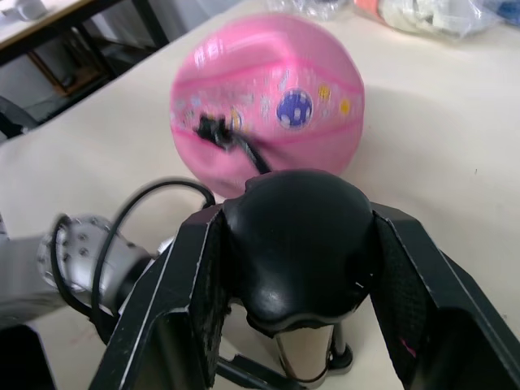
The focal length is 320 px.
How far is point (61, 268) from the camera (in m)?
0.217
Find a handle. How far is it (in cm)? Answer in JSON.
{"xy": [296, 243], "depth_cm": 7.3}
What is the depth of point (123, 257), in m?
0.222
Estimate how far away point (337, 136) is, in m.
0.246
